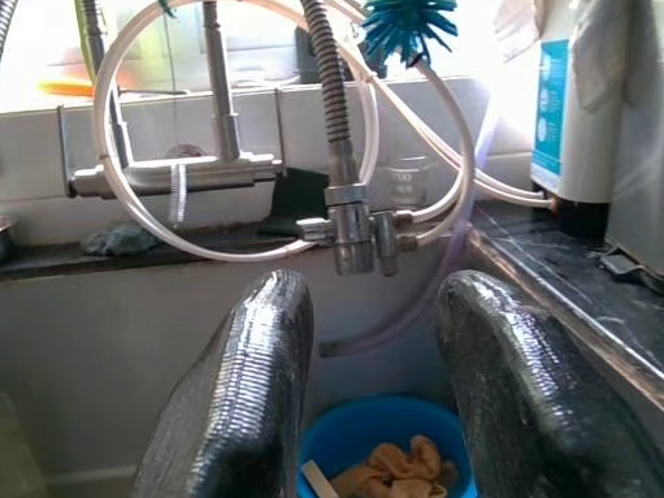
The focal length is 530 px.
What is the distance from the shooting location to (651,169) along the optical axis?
1.011ft

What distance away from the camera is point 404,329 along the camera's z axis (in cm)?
49.9

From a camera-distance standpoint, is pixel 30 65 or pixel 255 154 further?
pixel 30 65

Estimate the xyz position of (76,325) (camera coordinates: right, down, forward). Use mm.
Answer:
(-231, 69, 466)

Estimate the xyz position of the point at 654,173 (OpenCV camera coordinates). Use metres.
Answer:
(0.195, -0.046, 0.307)

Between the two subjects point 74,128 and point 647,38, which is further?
point 74,128

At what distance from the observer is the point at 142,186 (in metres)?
0.443

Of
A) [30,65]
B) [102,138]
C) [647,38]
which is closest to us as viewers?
[647,38]

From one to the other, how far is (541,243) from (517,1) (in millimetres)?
205

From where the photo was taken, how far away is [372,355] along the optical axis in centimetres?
50.6

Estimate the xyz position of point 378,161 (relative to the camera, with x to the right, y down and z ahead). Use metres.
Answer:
(0.044, -0.082, 0.486)

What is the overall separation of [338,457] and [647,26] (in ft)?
1.397

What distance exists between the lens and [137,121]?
47.8 cm

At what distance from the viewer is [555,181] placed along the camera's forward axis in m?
0.422

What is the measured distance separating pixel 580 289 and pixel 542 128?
0.583 ft

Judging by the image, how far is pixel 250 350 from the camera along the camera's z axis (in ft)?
0.221

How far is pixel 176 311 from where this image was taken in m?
0.472

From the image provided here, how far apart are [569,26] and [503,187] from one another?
0.135 m

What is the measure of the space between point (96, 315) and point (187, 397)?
44.7cm

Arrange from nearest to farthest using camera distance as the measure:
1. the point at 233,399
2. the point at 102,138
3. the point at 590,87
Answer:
the point at 233,399
the point at 590,87
the point at 102,138

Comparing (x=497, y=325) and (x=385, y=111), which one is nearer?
(x=497, y=325)

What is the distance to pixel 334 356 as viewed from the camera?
1.653 ft

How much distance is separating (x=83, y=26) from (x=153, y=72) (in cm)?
7.2
